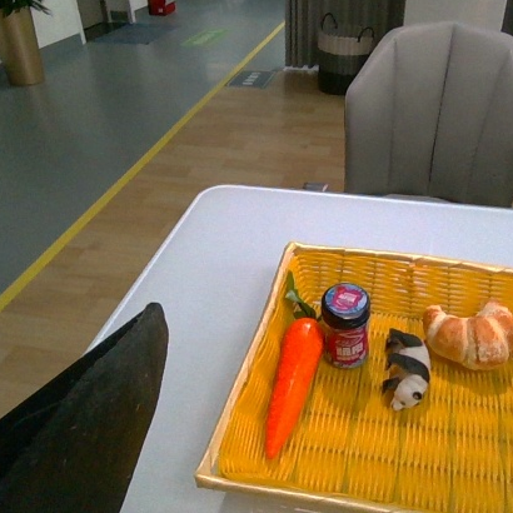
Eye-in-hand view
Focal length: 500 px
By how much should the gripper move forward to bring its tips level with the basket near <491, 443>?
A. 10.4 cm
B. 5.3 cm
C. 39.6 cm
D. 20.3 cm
D

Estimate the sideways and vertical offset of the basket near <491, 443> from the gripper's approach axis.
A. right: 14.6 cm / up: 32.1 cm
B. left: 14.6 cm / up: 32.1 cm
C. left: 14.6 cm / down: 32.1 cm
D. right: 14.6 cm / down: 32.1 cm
D

